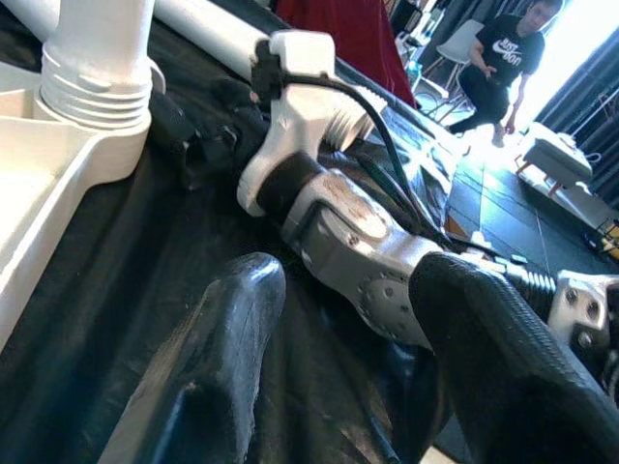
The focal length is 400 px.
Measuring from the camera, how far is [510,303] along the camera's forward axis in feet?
0.232

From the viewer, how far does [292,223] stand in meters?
0.234

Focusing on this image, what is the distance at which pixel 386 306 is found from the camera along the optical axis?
0.718 ft

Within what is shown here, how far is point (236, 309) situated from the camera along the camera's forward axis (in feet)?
0.234

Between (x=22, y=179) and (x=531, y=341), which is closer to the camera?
(x=531, y=341)

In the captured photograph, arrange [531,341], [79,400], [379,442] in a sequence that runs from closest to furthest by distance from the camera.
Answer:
1. [531,341]
2. [79,400]
3. [379,442]

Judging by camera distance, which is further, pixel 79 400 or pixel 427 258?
pixel 79 400

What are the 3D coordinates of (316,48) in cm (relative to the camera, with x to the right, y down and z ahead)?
(0.2, -10.0, 21.6)

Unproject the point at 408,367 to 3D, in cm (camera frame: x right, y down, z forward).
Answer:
(5.6, 7.9, 22.9)

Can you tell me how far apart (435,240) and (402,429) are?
4.55 inches

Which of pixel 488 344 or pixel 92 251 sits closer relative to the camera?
pixel 488 344

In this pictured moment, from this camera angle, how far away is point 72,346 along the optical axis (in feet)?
0.498

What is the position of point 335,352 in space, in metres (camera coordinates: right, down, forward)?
(0.012, 0.066, 0.215)

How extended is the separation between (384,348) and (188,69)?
28.3 centimetres

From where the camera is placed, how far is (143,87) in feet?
0.639

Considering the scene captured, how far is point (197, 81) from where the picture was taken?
0.335m

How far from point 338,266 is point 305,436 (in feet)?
0.291

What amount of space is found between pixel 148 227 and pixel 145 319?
0.055 meters

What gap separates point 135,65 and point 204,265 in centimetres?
10.4

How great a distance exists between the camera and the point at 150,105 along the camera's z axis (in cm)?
23.7

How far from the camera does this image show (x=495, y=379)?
0.065 meters

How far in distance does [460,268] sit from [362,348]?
15.0 cm

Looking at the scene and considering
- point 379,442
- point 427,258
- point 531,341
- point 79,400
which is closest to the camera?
point 531,341
